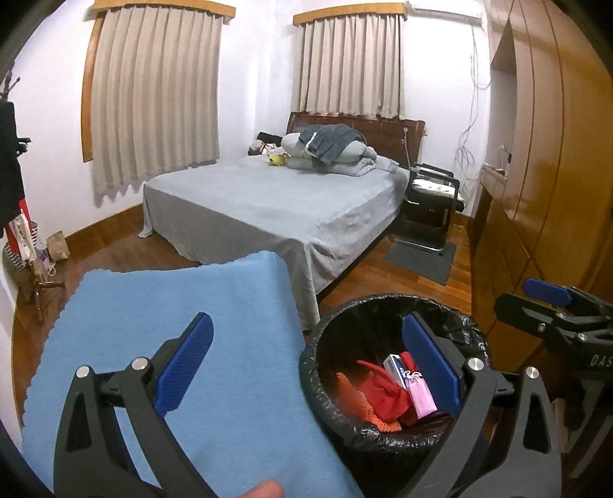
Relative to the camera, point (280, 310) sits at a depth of 1.4 ft.
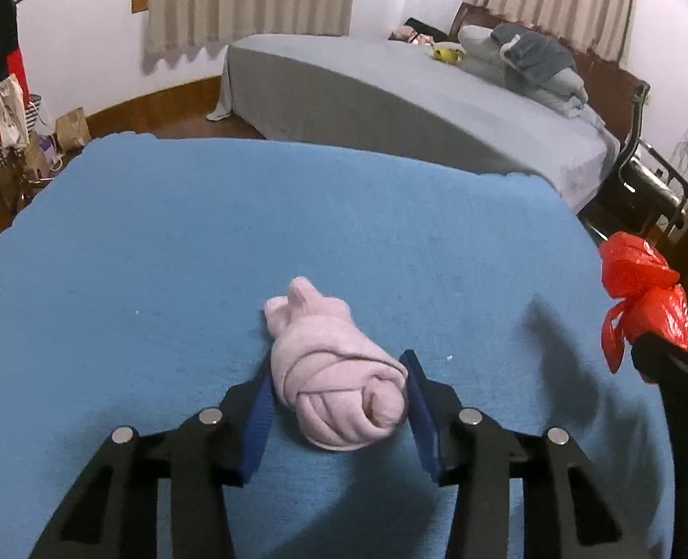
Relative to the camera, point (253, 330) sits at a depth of 0.4 ft.
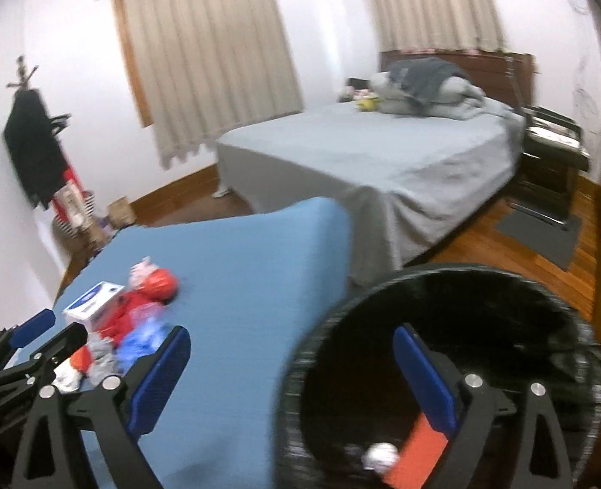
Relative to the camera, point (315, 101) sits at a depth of 9.0 ft.
